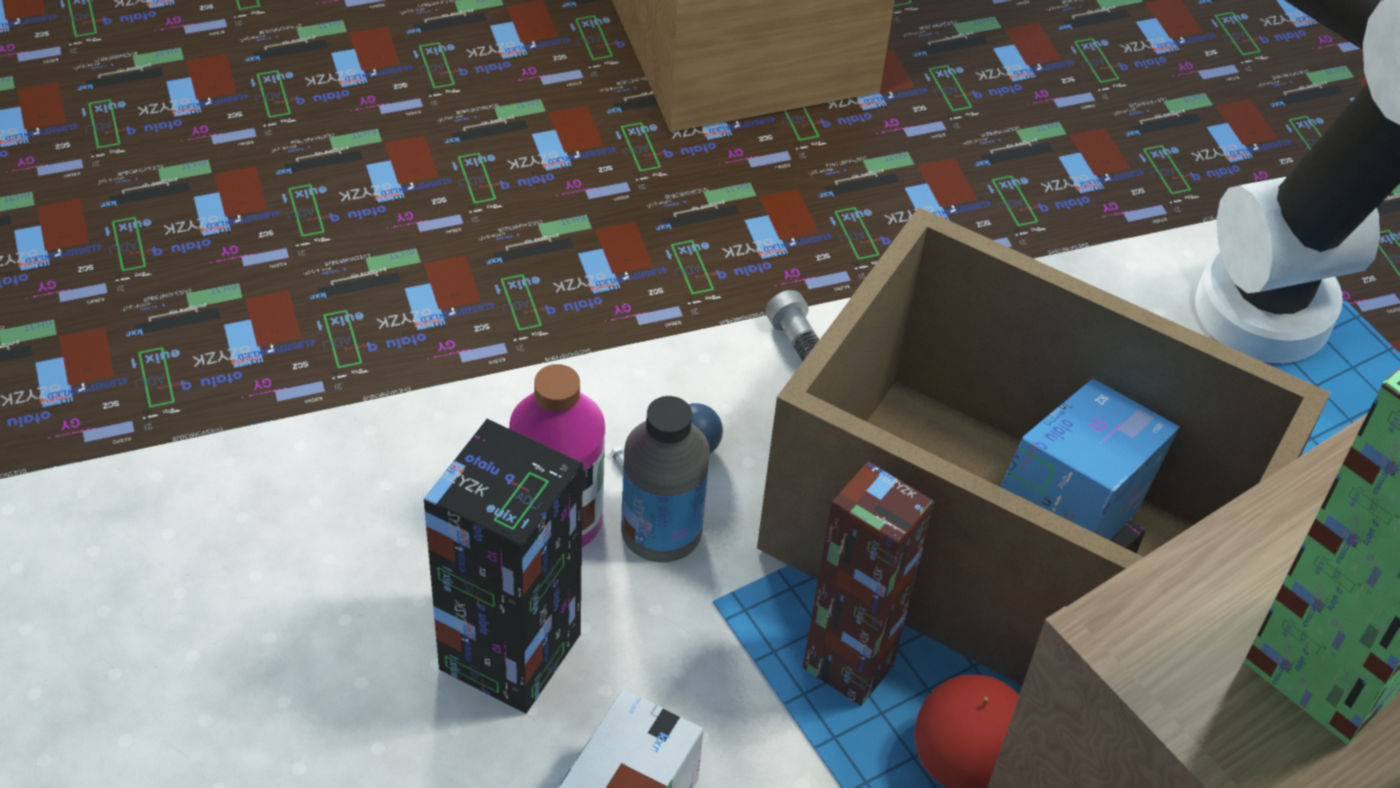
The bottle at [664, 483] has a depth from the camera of one hundred thirty-four centimetres.
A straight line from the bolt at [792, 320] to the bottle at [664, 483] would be twenty-four centimetres long.
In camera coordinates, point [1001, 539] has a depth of one hundred twenty-seven centimetres.
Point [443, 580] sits one hundred twenty-six centimetres from the camera.
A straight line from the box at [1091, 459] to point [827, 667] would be twenty-two centimetres long.
